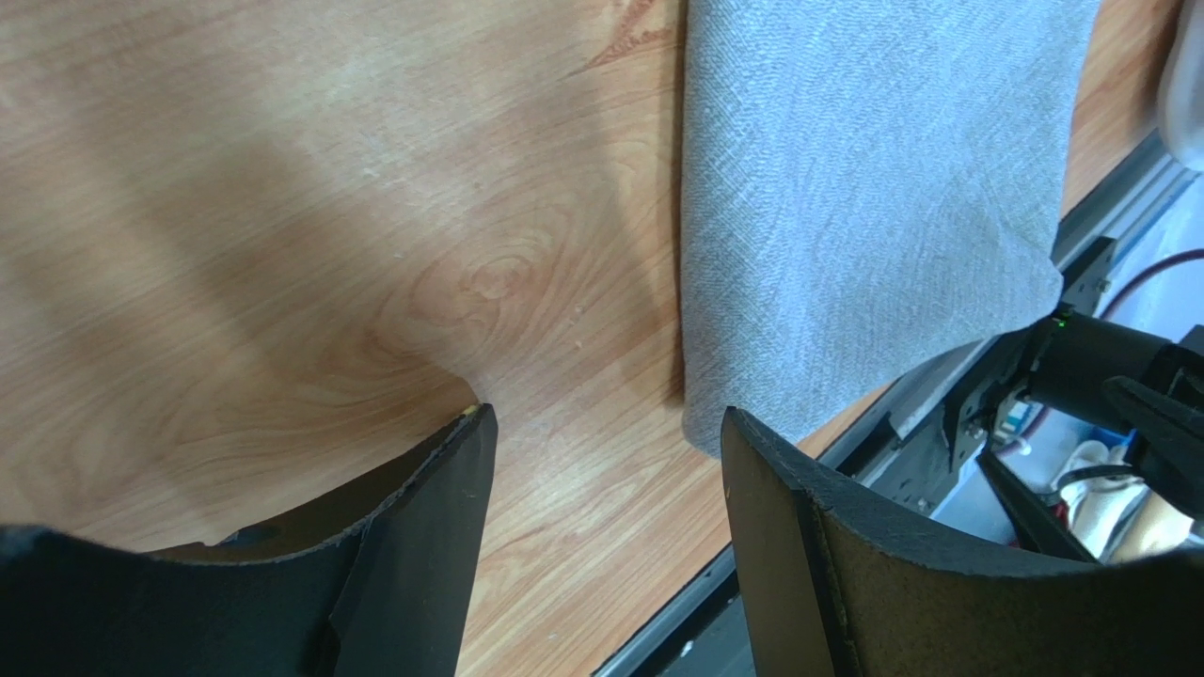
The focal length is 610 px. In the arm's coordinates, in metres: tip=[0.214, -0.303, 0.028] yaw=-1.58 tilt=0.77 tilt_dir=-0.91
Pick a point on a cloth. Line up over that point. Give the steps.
Cloth: pixel (879, 109)
Going straight down, the gripper lands at: (559, 387)
Gap right in the image: about 0.118 m
Gap up in the image: about 0.068 m
Image right, in the arm's axes = (cos(yaw), sin(yaw)) = (cos(-1.58), sin(-1.58)) = (-0.009, -1.000)
Image up, in the arm's axes = (-sin(yaw), cos(yaw)) = (1.000, -0.009)
Move = gap right * image right + gap up * image up = 0.118 * (-0.009, -1.000) + 0.068 * (1.000, -0.009) = (0.067, -0.119) m
Target = tip + move = (0.214, -0.303) + (0.067, -0.119) = (0.281, -0.422) m
Distance to move = sqrt(0.067^2 + (-0.119)^2) = 0.137 m
Already lined up (within 0.02 m)? 0.137 >= 0.02, so no
